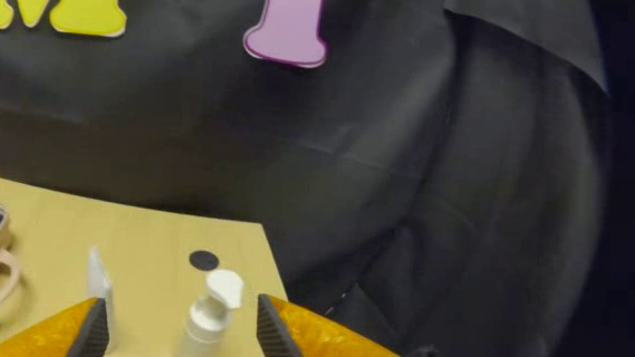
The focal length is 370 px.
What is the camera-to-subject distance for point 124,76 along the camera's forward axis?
0.586 meters

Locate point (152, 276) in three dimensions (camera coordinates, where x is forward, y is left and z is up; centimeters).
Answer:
(54.9, 26.6, -19.0)

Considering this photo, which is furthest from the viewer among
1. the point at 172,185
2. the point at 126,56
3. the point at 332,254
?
the point at 332,254

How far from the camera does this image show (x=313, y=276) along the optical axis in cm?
100.7

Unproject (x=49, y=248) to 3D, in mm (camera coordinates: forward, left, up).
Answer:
(488, 442, -143)

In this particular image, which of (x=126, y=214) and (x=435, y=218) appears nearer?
(x=126, y=214)

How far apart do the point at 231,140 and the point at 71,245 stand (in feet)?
1.289

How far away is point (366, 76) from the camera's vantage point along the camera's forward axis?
76.4 cm

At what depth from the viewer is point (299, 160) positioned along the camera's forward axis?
31.56 inches

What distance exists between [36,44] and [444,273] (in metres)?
1.084

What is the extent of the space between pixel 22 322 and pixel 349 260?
0.830 metres

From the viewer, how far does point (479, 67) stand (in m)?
0.805

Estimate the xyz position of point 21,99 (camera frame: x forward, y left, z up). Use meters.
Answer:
(0.531, 0.566, 0.185)

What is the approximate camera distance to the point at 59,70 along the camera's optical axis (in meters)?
0.536

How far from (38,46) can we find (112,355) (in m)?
0.639

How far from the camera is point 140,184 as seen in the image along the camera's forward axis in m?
0.709

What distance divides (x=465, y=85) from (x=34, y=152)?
40.12 inches

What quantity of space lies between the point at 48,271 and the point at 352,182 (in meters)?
0.679

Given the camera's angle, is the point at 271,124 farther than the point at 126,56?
Yes

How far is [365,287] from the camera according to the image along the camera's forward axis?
106.5 cm

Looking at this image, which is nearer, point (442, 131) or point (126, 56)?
point (126, 56)

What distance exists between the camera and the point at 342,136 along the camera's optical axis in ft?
2.660

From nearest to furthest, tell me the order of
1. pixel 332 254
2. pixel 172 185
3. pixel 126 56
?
1. pixel 126 56
2. pixel 172 185
3. pixel 332 254
